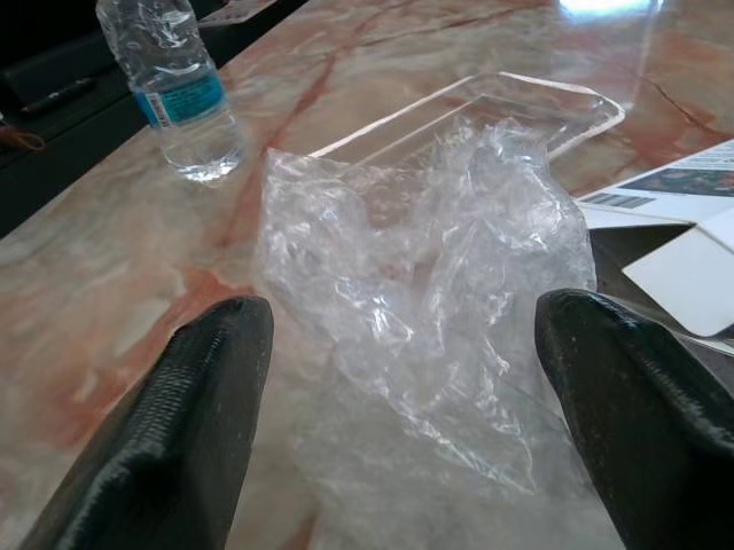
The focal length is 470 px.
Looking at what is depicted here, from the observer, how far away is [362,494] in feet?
0.423

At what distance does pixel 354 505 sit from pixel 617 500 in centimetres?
7.8

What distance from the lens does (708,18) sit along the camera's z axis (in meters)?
0.363

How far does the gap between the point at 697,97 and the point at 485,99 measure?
0.407ft

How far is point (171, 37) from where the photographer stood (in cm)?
25.4

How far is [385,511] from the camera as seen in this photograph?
124 mm

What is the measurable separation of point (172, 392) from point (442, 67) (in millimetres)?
380

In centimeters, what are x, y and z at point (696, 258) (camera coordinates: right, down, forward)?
(9.7, -0.4, 13.6)

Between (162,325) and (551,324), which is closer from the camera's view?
(551,324)

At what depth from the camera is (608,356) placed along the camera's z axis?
75 mm

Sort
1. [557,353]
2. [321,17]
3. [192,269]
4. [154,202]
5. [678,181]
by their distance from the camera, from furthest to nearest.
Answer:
[321,17] > [154,202] > [192,269] > [678,181] > [557,353]

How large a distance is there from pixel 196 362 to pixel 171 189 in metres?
0.274

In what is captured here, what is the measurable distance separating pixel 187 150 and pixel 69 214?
9.9 centimetres

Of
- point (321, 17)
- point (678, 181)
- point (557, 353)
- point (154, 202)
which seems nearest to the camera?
point (557, 353)

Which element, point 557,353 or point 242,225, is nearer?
point 557,353

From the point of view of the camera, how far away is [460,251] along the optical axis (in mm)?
114

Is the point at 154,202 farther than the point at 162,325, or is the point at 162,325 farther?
the point at 154,202

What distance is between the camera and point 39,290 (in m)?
0.251

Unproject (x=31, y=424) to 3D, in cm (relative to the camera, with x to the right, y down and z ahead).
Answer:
(-13.5, 6.0, 18.3)

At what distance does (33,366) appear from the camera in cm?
20.8

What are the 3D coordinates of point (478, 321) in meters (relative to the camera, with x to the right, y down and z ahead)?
(0.025, 0.011, 0.109)

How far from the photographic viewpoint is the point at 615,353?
0.238ft

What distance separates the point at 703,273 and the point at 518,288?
0.212ft
